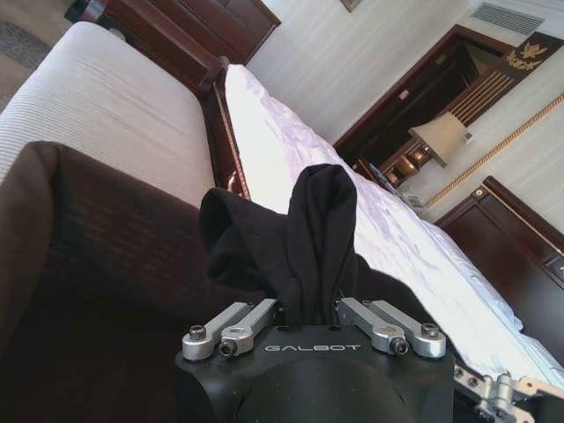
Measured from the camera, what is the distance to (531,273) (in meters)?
2.136

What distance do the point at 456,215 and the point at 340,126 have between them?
1.801m

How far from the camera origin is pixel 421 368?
0.114 meters

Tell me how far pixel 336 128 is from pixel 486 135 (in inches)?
63.24

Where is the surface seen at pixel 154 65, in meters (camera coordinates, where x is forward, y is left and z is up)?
(1.225, 0.456, 0.538)

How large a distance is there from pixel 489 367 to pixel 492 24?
11.016 feet

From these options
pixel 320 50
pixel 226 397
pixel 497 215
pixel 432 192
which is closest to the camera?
pixel 226 397

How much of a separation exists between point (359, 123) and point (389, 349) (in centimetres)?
395.6

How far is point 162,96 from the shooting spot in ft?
3.523

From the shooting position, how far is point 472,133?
2.846 metres

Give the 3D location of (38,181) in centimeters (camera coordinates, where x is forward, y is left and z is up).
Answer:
(23.9, 17.0, 2.5)

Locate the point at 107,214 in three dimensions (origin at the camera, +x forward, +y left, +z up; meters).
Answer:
(0.311, 0.158, 0.002)

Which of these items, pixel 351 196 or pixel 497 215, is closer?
pixel 351 196

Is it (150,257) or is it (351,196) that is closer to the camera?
(351,196)

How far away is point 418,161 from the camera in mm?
2869

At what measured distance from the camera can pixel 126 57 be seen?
1.076 m

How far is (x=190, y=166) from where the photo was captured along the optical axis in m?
0.907

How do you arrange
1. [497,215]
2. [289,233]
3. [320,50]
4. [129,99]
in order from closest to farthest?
1. [289,233]
2. [129,99]
3. [497,215]
4. [320,50]

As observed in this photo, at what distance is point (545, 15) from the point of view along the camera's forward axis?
9.189ft

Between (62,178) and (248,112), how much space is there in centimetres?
82.9

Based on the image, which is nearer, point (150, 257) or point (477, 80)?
point (150, 257)

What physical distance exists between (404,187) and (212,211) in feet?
10.142

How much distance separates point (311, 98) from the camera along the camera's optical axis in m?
3.637
